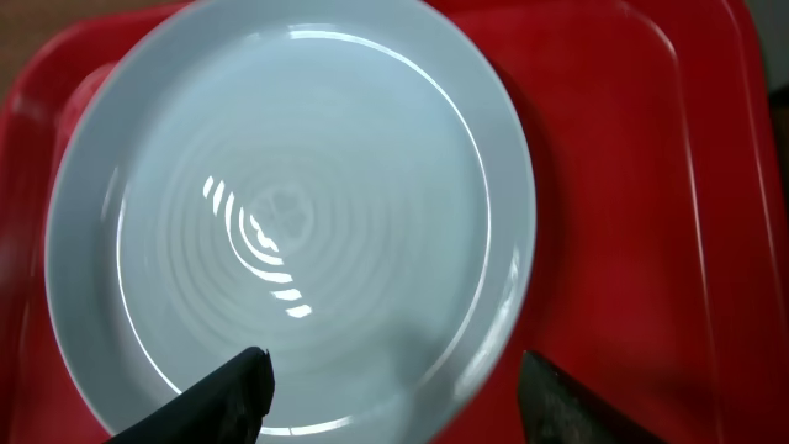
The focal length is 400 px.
Does the red tray @ (618, 185) lie left or right of the jaws?
Answer:
Right!
What two moves in the plane normal to the approach direction would put the TCP in line with the pale blue plate @ (296, 210)?
Answer:
Translate 3.8 cm left and 0.8 cm up.
What's the forward offset of the pale blue plate @ (296, 210) from the fingertips along the tool axis?
Answer:
7.5 cm or so.
